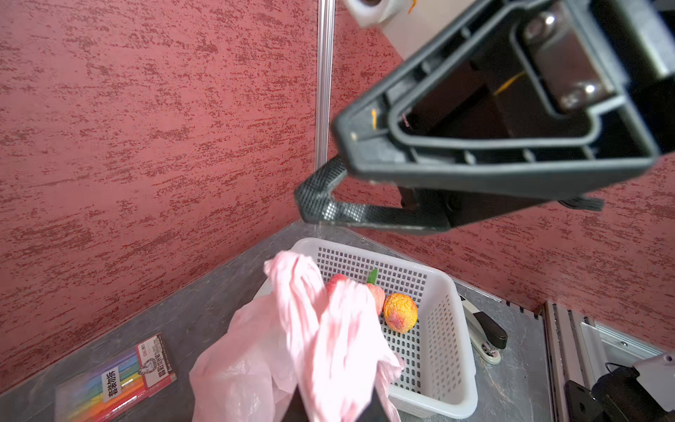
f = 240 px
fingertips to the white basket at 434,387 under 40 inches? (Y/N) Y
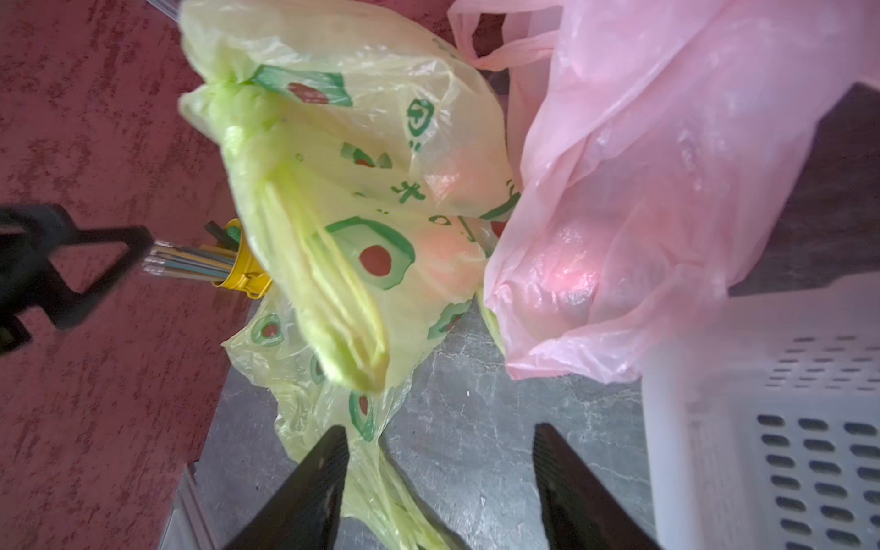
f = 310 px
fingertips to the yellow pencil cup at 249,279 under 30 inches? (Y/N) Y
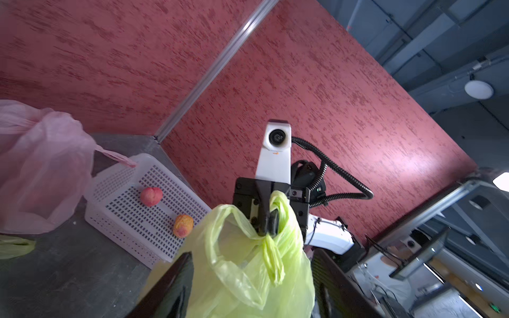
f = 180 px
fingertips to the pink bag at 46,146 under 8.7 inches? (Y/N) N
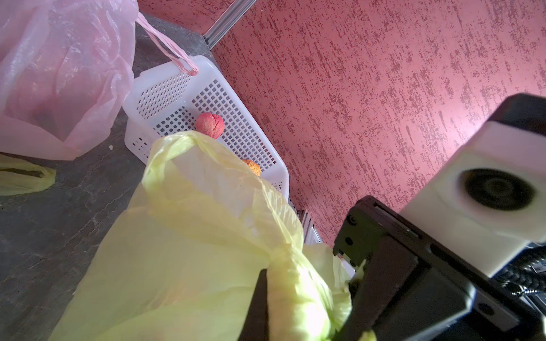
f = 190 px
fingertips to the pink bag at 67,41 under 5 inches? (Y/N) N
